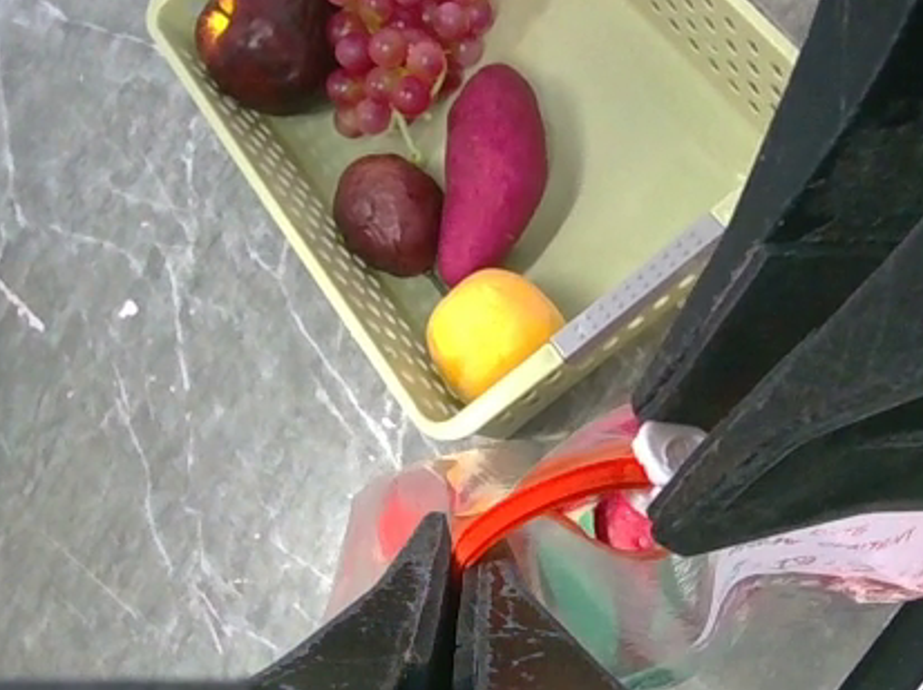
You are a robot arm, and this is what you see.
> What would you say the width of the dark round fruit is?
~52 millimetres
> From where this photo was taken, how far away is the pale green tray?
~432 millimetres
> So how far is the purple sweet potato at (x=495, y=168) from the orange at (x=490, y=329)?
~84 millimetres
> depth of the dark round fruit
~421 millimetres
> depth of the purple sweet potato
~412 millimetres
